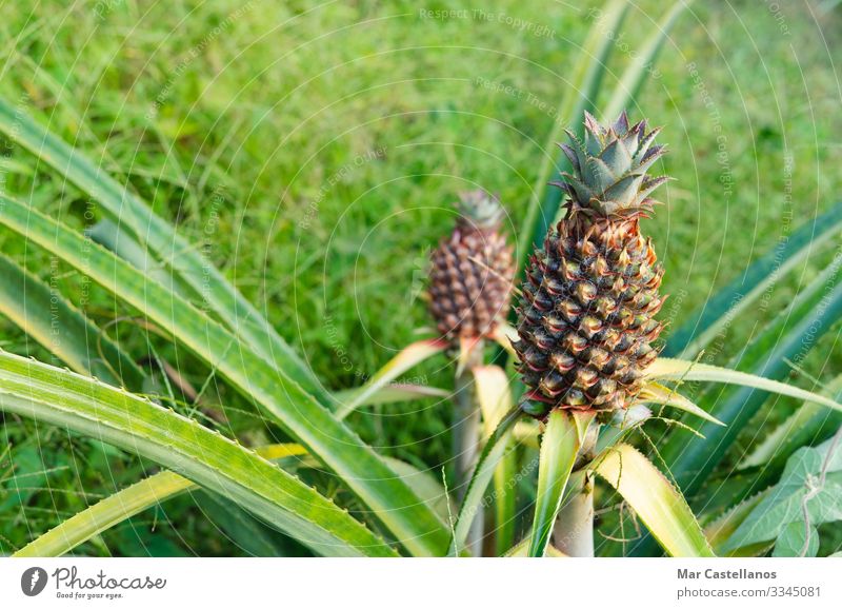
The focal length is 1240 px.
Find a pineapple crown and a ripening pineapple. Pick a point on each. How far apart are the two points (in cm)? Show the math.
Pineapple crown: at (612, 169), depth ≈ 77.8 cm
Ripening pineapple: at (595, 278), depth ≈ 79.4 cm
Difference in the image plane ≈ 6.9 cm
Depth difference = 79.4 - 77.8 = 1.6 cm
Distance = √(difference in the image plane² + depth difference²) = √(6.9² + 1.6²) = 7.1 cm
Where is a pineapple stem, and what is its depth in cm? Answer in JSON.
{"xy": [467, 440], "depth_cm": 105.8}
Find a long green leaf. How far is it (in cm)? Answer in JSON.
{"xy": [506, 467], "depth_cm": 96.5}
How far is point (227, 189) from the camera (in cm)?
137.3
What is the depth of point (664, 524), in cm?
80.7
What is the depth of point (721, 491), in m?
1.02
